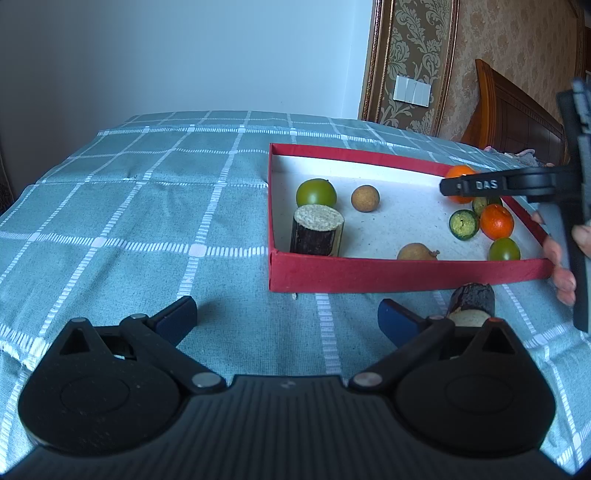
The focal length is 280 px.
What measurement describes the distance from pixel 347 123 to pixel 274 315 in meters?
0.525

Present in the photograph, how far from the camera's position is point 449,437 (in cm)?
3.6

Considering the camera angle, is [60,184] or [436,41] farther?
[436,41]

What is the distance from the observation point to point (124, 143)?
0.377 m

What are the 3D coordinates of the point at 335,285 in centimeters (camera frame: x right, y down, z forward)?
(2.9, 3.2, 16.6)

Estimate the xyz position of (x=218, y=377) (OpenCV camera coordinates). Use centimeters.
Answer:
(-1.8, 3.7, 6.2)

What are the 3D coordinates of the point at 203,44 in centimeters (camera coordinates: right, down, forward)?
(-23.2, -52.6, 60.7)

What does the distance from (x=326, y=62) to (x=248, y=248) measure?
779mm

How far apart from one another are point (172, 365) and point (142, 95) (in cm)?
81.0

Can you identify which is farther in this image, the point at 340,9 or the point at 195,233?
the point at 340,9

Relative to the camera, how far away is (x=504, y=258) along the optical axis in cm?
18.4

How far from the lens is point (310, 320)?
157 mm

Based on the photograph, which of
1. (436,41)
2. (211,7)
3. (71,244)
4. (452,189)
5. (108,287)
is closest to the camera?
(108,287)

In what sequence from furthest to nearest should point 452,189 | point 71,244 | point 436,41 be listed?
point 436,41
point 452,189
point 71,244

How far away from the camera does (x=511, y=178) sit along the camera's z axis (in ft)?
0.526

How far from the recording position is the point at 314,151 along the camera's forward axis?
0.992 ft

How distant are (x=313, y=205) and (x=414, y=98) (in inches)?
34.59

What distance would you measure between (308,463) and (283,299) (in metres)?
0.132

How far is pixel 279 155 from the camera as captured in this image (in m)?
0.300

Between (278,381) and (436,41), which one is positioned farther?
(436,41)

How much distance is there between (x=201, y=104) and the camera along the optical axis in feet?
2.338

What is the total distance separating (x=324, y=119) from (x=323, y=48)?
349mm

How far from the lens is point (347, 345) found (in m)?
0.144
